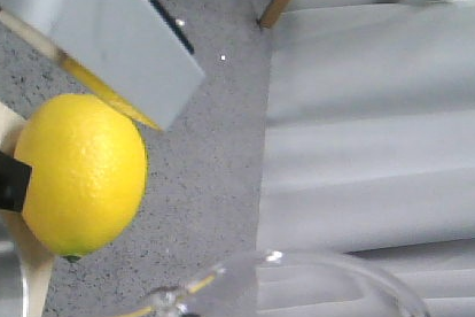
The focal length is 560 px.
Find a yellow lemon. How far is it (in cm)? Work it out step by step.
Location: (84, 151)
Opposite edges: (73, 94), (92, 251)
Apparent size = √((92 - 73)² + (251 - 94)²) = 158 px
Real size ≈ 8.1 cm
Depth = focal length × real size / apparent size = 560 × 8.1 / 158 = 28.7 cm
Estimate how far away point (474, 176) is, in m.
0.619
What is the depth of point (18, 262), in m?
0.272
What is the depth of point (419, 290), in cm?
58.7
